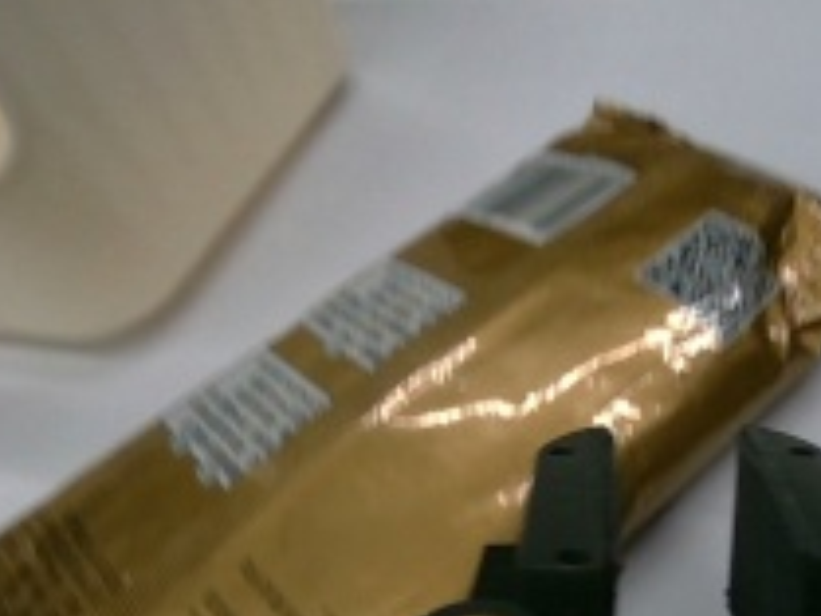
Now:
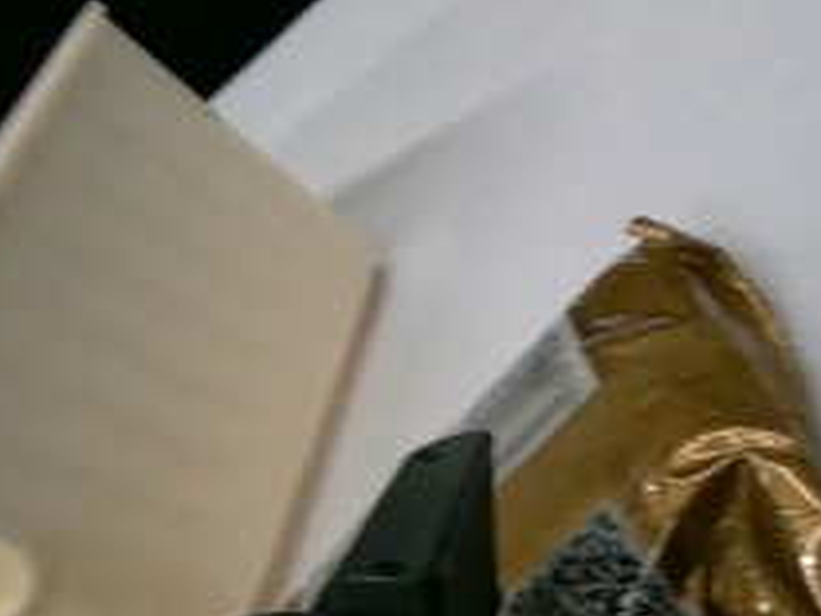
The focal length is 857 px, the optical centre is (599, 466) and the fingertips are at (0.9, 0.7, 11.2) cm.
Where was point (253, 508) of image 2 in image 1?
[199, 214]
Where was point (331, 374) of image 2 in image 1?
[289, 138]
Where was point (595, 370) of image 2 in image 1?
[630, 169]
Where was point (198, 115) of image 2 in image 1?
out of view
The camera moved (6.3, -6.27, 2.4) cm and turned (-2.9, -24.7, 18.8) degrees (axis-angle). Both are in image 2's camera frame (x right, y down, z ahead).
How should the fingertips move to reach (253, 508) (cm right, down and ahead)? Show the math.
In image 1: (199, 214)
Lens distortion: small
Corrected for the turn = (199, 214) rotated by (2.9, 24.7, -18.8) degrees = (527, 269)
Disparity in x = 527 - 253 = 274 px
Pixels from centre = 527 - 599 = -72 px
Depth = (focal length × move right - pixels from centre × move ahead) / disparity = (857 × 6.3 - (-72) × 2.4) / 274 = (5399.1 - (-172.8)) / 274 = 5571.9 / 274 = 20.3 cm
Right of the camera = (x - centre x) × depth / focal length = (253 - 599) × 20.3 / 857 = -8.2 cm
Down from the camera = (y - centre y) × depth / focal length = (508 - 466) × 20.3 / 857 = 1.0 cm
From the fingertips = (right, down, depth) - fingertips = (-8.2, 1.0, 20.3) - (0.9, 0.7, 11.2) = (-9.1, 0.3, 9.1) cm
Would the fingertips close on that exact spot? no
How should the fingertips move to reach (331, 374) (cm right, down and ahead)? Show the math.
In image 1: (289, 138)
Lens distortion: small
Corrected for the turn = (289, 138) rotated by (2.9, 24.7, -18.8) degrees = (574, 169)
Disparity in x = 574 - 331 = 243 px
Pixels from centre = 574 - 599 = -25 px
Depth = (focal length × move right - pixels from centre × move ahead) / disparity = (857 × 6.3 - (-25) × 2.4) / 243 = (5399.1 - (-60)) / 243 = 5459.1 / 243 = 22.5 cm
Right of the camera = (x - centre x) × depth / focal length = (331 - 599) × 22.5 / 857 = -7.0 cm
Down from the camera = (y - centre y) × depth / focal length = (374 - 466) × 22.5 / 857 = -2.4 cm
From the fingertips = (right, down, depth) - fingertips = (-7.0, -2.4, 22.5) - (0.9, 0.7, 11.2) = (-7.9, -3.1, 11.3) cm
Would the fingertips close on that exact spot? no
